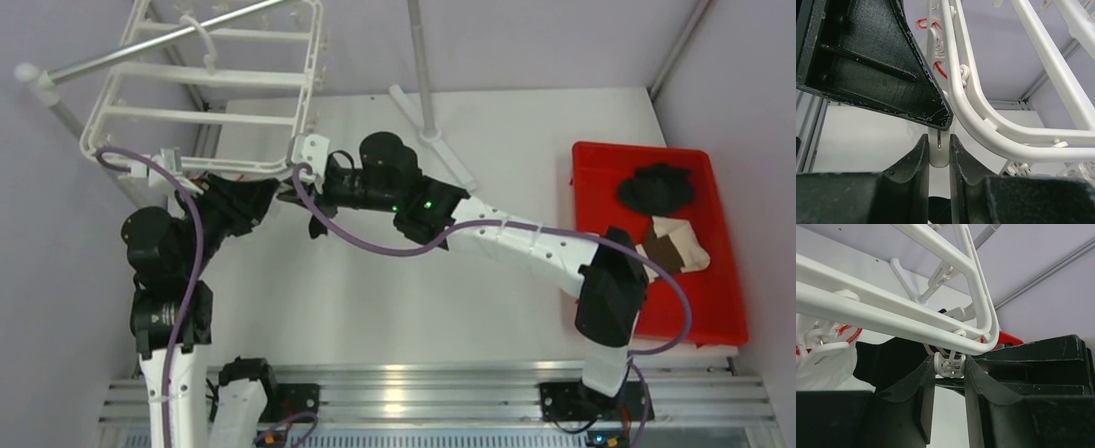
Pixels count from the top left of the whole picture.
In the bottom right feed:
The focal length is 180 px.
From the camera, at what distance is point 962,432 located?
0.551m

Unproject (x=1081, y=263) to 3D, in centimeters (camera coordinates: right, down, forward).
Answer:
(61.5, -33.3, 82.9)

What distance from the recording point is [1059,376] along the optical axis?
153 mm

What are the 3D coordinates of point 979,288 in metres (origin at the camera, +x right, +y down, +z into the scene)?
(0.030, -0.046, 0.173)

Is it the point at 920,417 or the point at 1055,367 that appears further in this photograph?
the point at 1055,367

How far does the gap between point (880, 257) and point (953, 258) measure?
1.914ft

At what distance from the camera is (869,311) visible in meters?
0.078

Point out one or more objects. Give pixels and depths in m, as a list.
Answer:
- corner clip [949,363]: 0.147 m

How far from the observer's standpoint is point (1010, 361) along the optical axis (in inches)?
6.16

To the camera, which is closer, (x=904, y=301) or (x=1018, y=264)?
(x=904, y=301)

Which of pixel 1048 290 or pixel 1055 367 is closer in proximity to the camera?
pixel 1055 367

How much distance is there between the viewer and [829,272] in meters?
0.068

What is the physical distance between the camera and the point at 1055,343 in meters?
0.147

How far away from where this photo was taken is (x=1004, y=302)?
3.569 ft

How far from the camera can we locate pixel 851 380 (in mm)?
412

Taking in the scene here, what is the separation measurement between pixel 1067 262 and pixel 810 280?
3.485ft

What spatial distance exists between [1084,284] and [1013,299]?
346mm
